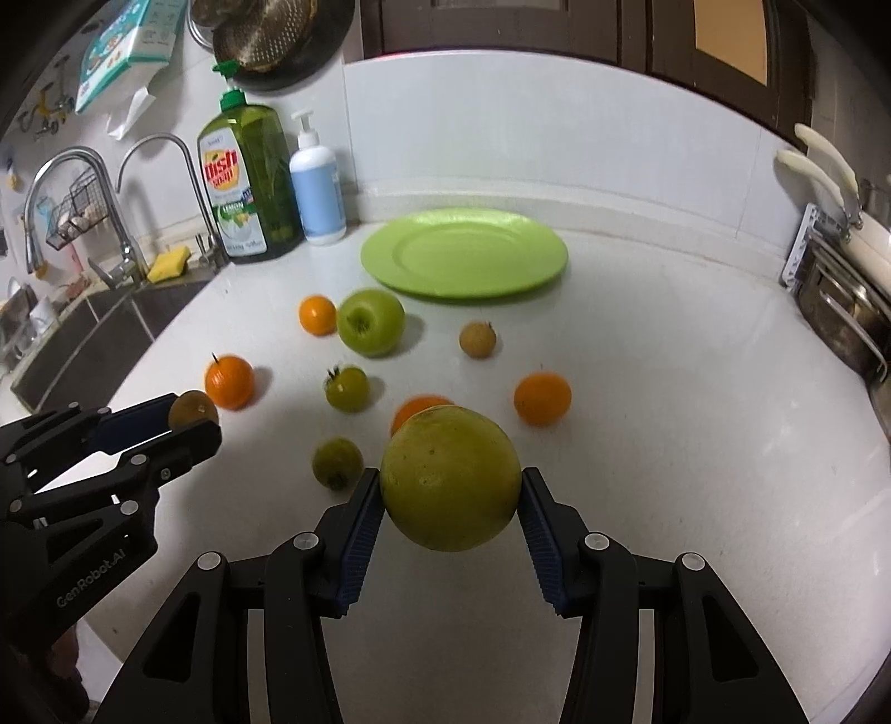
Sorting objects by depth in ascending order, with depth measured from the camera, which comes last, the green apple or the white pump bottle seen at (317,184)?
A: the green apple
B: the white pump bottle
B: the white pump bottle
Suppose the small brown fruit seen at (476,340) gets packed so it sits right over the white pump bottle seen at (317,184). In the photo, does the small brown fruit seen at (476,340) move right or left?
A: left
B: right
A: left
Someone behind the camera is looking at the small brown fruit seen at (476,340). Which way should they turn their head to see the white pump bottle seen at (317,184), left or right?
A: right
B: left
B: left
If a depth map placed the white pump bottle seen at (317,184) at the distance where the small brown fruit seen at (476,340) really is, would the mapped distance for the white pump bottle seen at (317,184) be too high or too low?
A: too low
B: too high
A: too low
